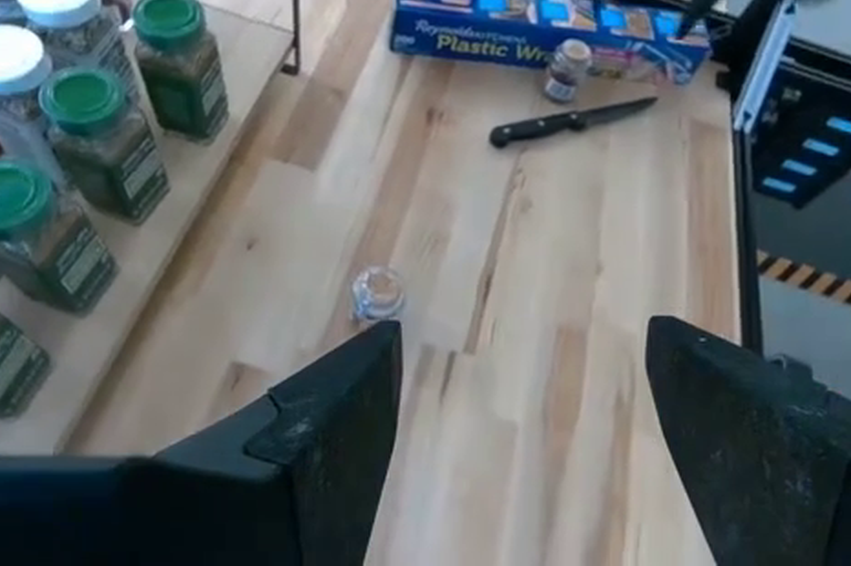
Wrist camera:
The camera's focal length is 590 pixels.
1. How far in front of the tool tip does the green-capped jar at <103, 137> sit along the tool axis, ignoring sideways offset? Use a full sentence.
The approach-axis offset between the TCP and the green-capped jar at <103, 137> is 252 millimetres.
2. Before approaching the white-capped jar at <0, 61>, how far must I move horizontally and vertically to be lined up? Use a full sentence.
You point straight at the white-capped jar at <0, 61> after moving 279 millimetres left and 38 millimetres up.
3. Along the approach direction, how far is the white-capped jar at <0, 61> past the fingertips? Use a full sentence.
The approach depth from the fingertips to the white-capped jar at <0, 61> is about 255 millimetres.
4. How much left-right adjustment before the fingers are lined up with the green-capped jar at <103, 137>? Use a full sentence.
The lateral offset of the green-capped jar at <103, 137> from the gripper fingertips is 227 millimetres left.
